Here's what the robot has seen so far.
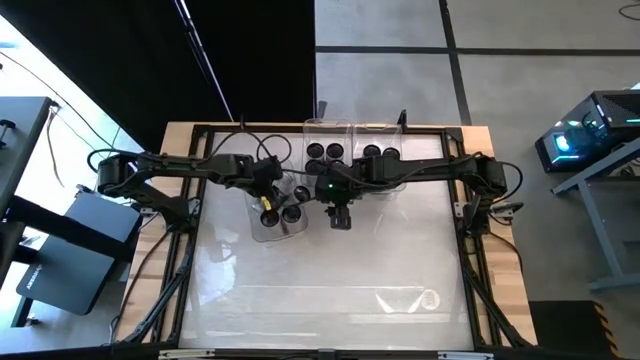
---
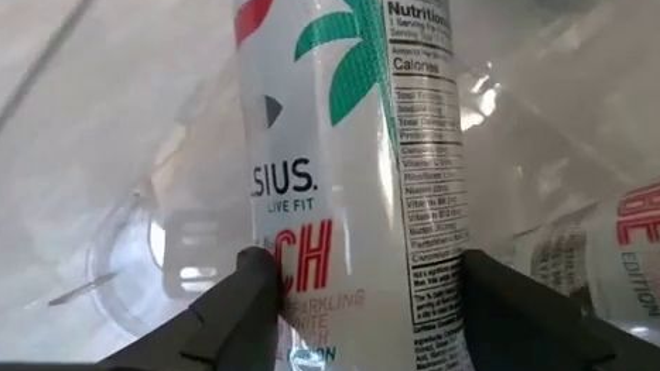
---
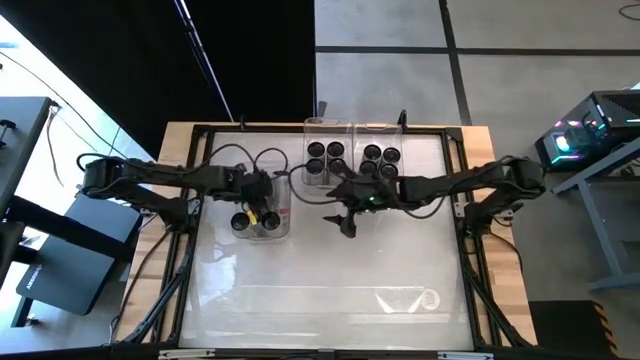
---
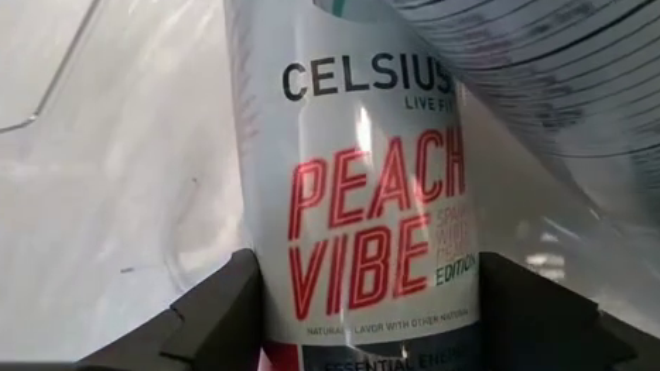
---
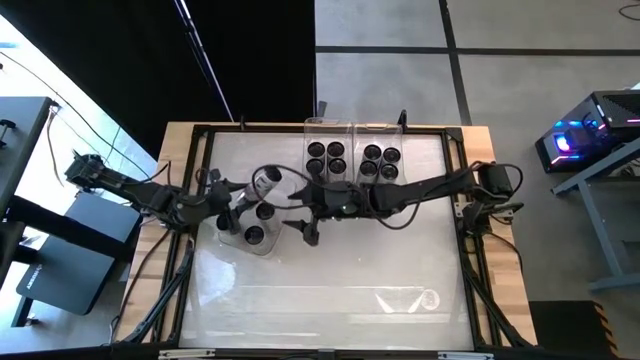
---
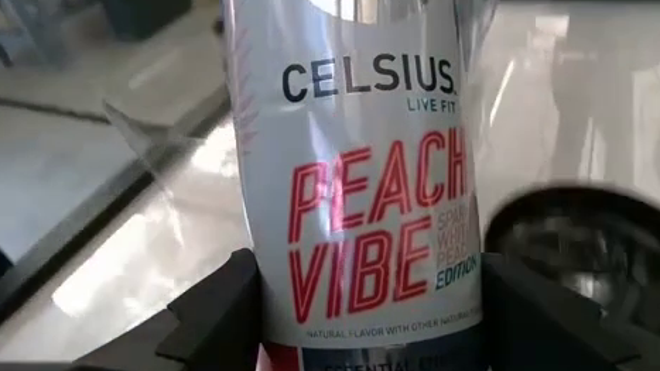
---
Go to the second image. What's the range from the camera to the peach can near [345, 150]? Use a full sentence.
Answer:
Along the camera's viewing axis, the peach can near [345, 150] is 3.8 inches out.
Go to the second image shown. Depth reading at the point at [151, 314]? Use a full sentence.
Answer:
The point at [151, 314] lies at roughly 6.1 inches from the camera.
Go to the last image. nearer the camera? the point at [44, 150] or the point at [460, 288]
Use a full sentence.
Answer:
For the point at [44, 150] versus the point at [460, 288], closer to the camera is the point at [460, 288].
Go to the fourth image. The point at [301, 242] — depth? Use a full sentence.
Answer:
The depth of the point at [301, 242] is 3.2 inches.
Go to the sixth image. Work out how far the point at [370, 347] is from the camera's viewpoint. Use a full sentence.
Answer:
The distance between the lens and the point at [370, 347] is 3.2 inches.
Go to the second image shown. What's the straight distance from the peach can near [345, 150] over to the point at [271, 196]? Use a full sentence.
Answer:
The point at [271, 196] lies at a distance from the peach can near [345, 150] of about 0.8 inches.
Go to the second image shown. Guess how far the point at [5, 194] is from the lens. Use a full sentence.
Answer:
The point at [5, 194] has a depth from the camera of 5.9 inches.
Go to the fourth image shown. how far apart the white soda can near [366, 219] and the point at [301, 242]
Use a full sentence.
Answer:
The vector from the white soda can near [366, 219] to the point at [301, 242] has a length of 0.5 inches.
